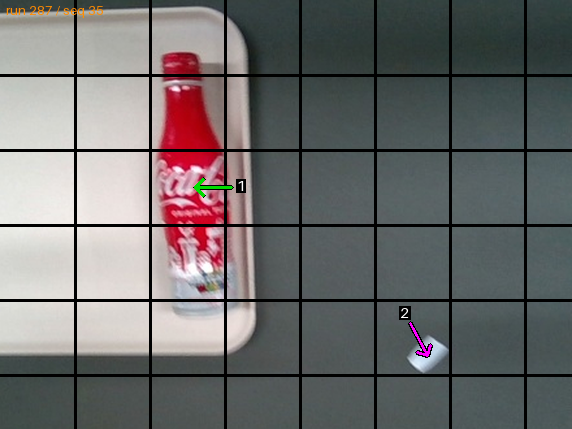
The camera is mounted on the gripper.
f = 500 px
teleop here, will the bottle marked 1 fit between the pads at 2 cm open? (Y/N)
N

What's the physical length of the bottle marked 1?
19 cm

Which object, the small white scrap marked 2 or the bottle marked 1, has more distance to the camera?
The small white scrap

